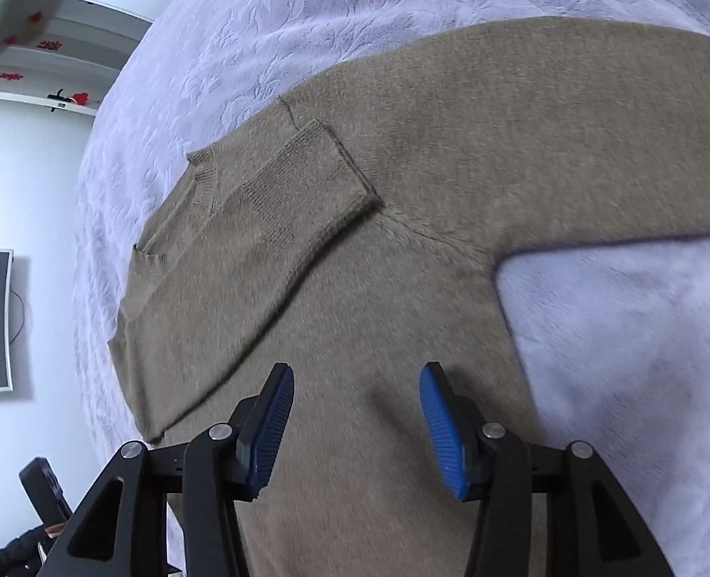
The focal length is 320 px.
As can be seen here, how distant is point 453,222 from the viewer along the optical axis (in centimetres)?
12.7

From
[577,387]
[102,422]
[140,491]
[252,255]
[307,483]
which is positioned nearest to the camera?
[140,491]

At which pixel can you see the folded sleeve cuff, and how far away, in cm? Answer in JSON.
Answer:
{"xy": [323, 173], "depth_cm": 16.6}

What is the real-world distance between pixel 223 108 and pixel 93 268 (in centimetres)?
40.3

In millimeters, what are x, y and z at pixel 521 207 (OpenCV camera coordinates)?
(66, -32, 110)

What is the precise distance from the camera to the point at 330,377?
0.16 meters

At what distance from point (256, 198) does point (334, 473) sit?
0.574 feet

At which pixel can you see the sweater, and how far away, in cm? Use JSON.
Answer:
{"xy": [415, 209], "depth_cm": 13.8}

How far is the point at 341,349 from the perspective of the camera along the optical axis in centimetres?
15.4

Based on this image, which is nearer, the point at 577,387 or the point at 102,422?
the point at 577,387

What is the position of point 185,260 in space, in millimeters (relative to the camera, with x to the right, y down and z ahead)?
(-144, -24, 241)

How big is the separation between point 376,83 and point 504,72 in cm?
7.0

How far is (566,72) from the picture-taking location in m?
0.10

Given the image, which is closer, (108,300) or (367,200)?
(367,200)

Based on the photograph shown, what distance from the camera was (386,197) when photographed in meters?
0.15

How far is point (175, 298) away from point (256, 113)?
0.17 m

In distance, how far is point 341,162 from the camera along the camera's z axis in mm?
159

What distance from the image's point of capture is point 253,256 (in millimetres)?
191

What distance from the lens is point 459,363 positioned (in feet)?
0.40

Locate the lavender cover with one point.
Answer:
[645,352]
